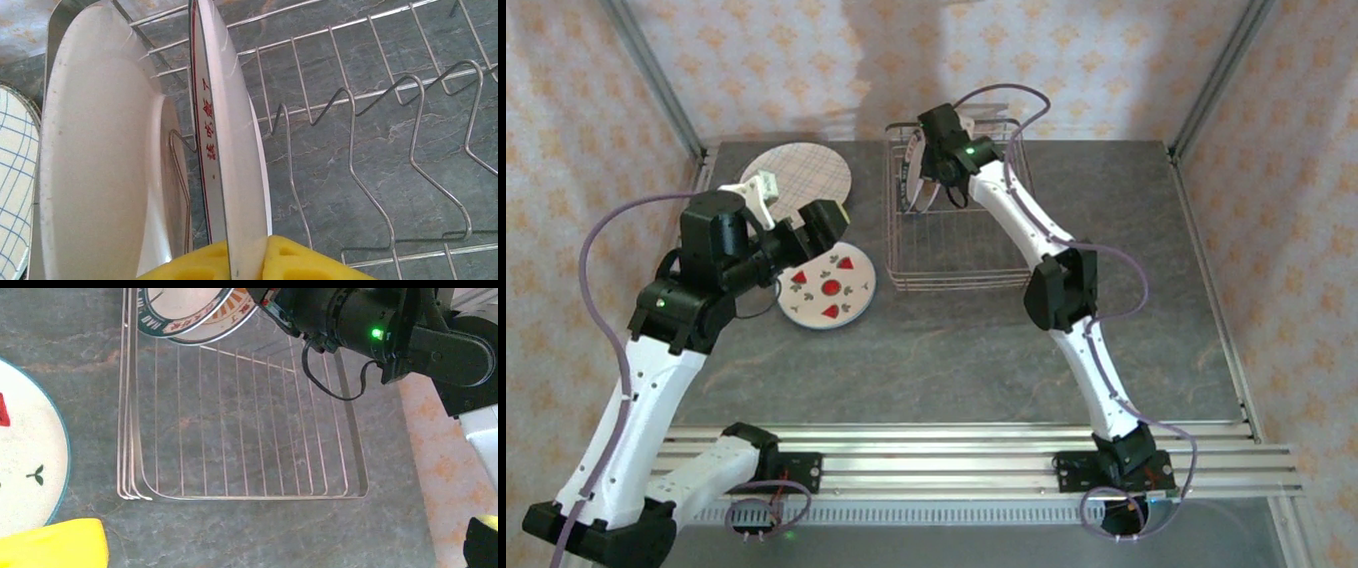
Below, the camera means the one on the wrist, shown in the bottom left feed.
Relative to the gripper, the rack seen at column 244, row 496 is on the left.
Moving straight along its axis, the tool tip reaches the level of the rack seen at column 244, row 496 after 33 centimeters.
